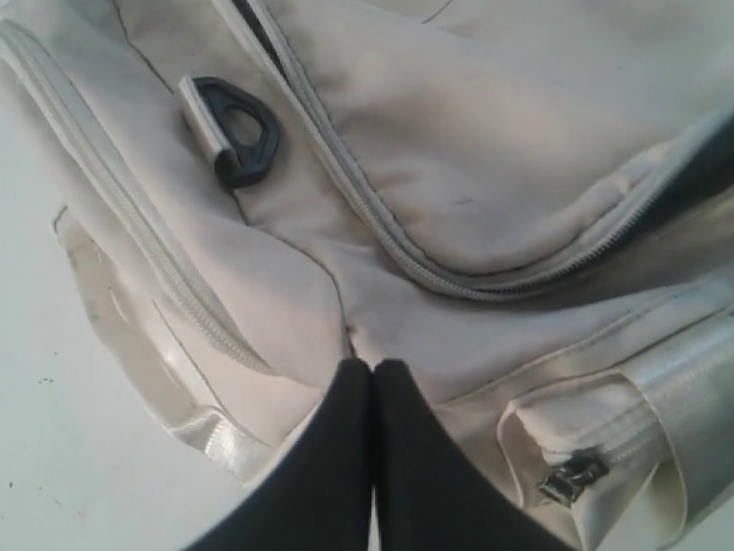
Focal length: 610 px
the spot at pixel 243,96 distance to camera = 226 mm
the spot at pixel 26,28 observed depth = 214 mm
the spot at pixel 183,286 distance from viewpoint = 188 mm
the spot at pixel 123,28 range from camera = 234 mm
